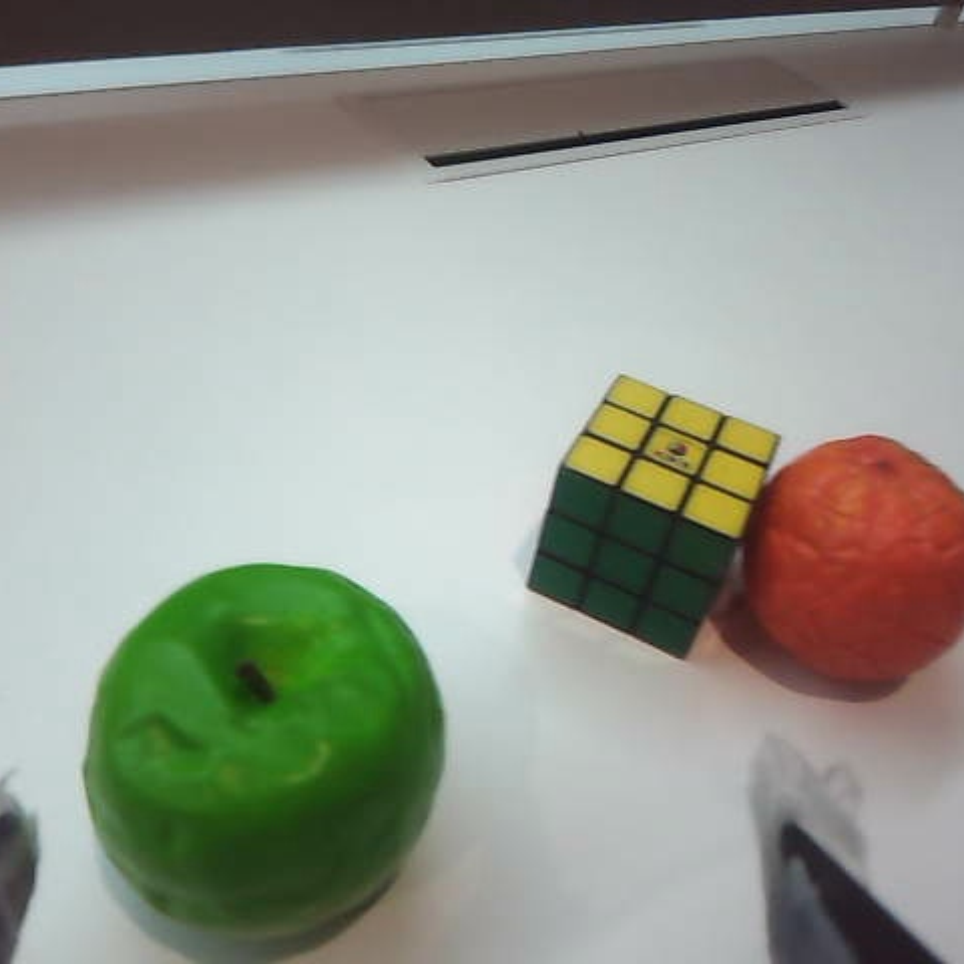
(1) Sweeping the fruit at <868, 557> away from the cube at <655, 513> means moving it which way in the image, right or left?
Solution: Right.
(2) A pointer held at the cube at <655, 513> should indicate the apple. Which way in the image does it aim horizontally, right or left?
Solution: Left.
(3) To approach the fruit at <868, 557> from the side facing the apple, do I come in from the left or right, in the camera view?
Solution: Left.
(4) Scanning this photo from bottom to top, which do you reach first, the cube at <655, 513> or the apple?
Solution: The apple.
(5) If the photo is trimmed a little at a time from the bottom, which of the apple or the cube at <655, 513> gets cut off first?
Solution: The apple.
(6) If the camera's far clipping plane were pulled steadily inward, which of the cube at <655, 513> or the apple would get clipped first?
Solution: The cube.
